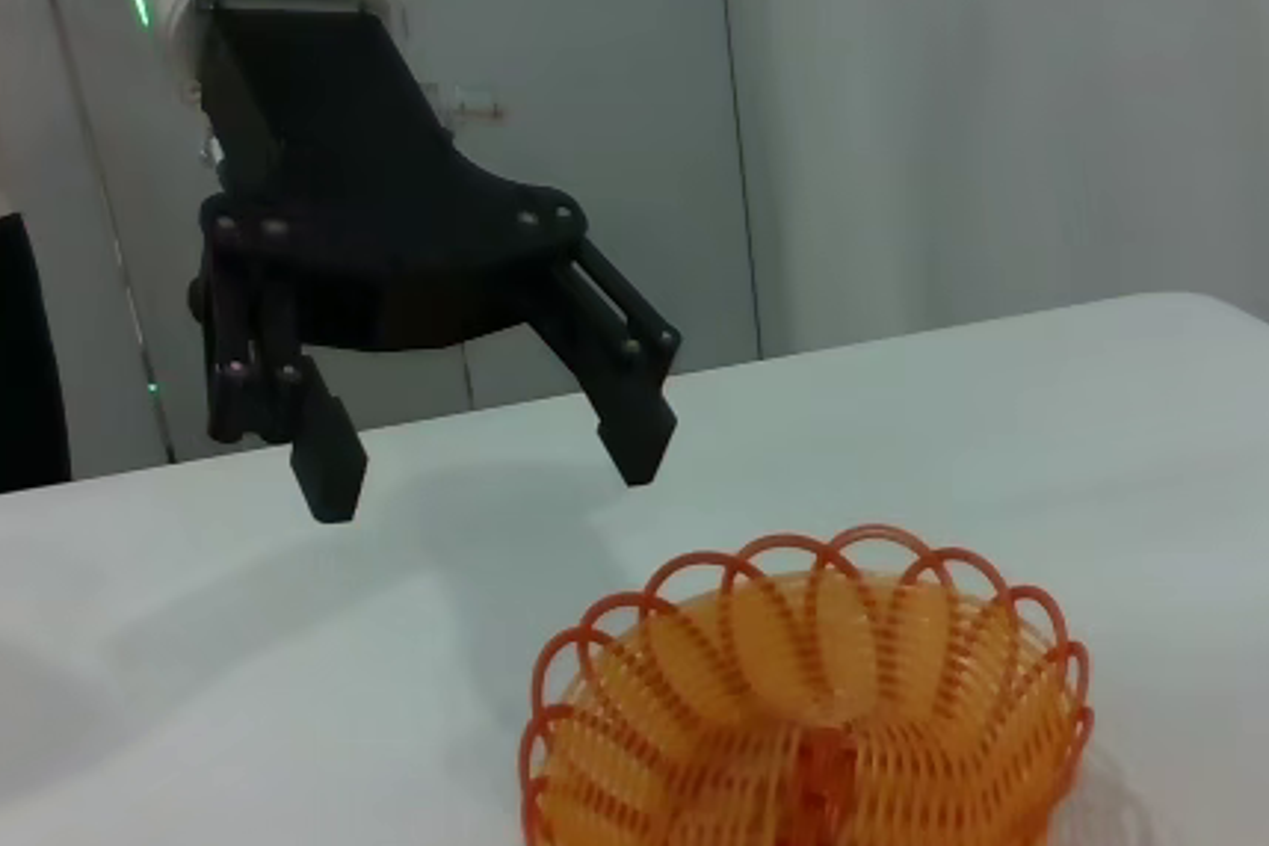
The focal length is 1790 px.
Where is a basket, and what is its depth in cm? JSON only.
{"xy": [797, 776], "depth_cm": 49.5}
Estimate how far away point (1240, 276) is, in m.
1.155
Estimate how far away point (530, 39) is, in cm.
206.9
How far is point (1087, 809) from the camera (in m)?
0.494
